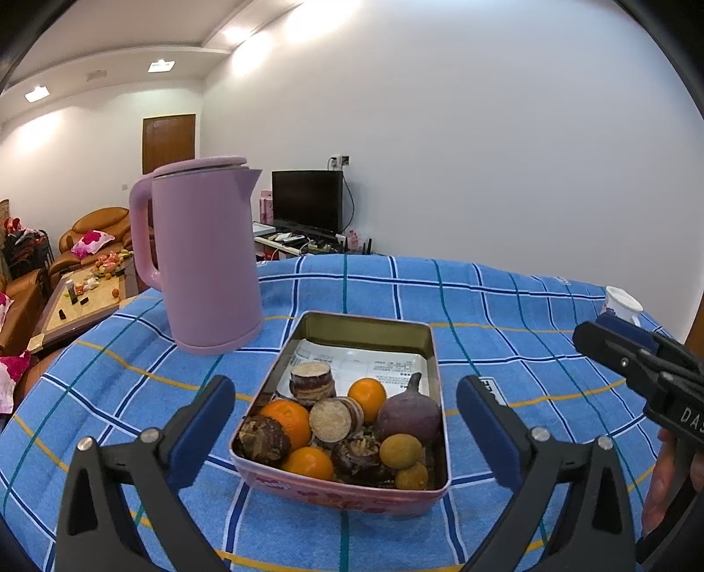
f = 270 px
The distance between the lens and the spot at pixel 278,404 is 0.195 m.
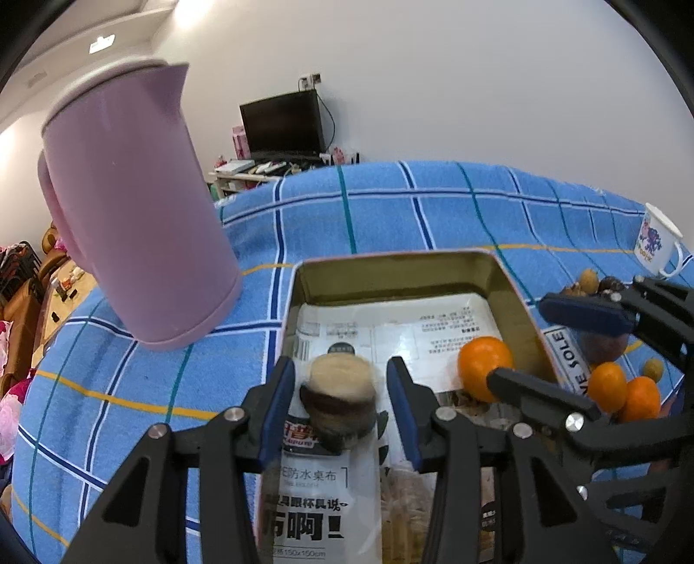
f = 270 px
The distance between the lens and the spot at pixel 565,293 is 0.176 m.
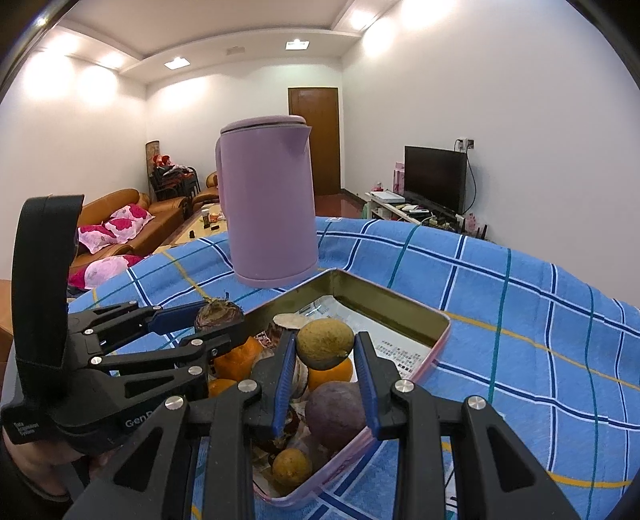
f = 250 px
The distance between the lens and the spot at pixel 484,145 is 1.195 m.
